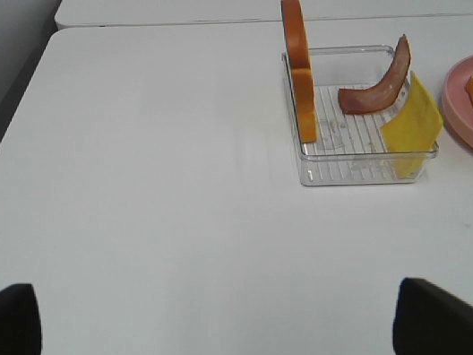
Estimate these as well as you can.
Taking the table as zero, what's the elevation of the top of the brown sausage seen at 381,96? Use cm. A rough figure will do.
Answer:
8 centimetres.
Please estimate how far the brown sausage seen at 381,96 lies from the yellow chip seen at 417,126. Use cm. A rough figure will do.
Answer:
9 centimetres.
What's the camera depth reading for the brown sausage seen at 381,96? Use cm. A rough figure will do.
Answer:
53 centimetres.
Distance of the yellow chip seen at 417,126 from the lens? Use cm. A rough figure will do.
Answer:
46 centimetres.
